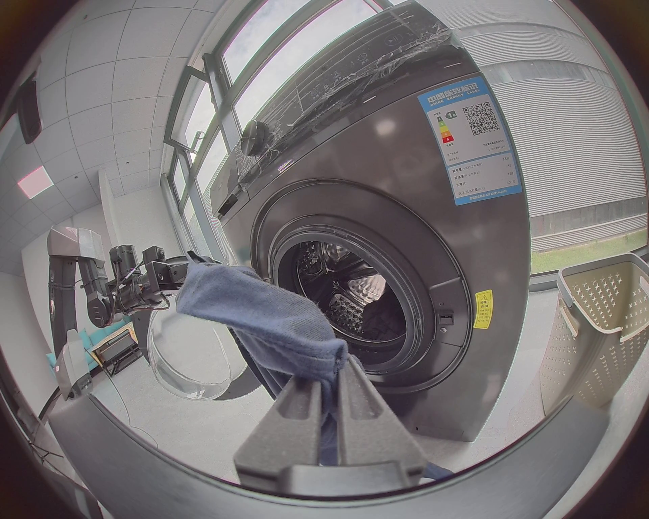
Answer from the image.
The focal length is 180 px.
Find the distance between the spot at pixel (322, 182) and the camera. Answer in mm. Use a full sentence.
Relative to the camera, the spot at pixel (322, 182) sits at a depth of 213 millimeters.

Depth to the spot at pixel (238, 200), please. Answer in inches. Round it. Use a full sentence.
Relative to the camera, the spot at pixel (238, 200) sits at a depth of 13 inches.

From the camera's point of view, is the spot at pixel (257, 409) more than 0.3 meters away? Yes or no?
yes

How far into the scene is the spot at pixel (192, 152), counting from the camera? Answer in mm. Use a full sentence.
In camera coordinates, the spot at pixel (192, 152) has a depth of 1769 millimeters.

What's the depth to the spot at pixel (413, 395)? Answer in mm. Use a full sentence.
Seen from the camera, the spot at pixel (413, 395) lies at a depth of 271 millimeters.

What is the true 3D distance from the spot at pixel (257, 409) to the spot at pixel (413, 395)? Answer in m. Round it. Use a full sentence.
Measured in 3D, the distance from the spot at pixel (257, 409) to the spot at pixel (413, 395) is 0.72 meters.

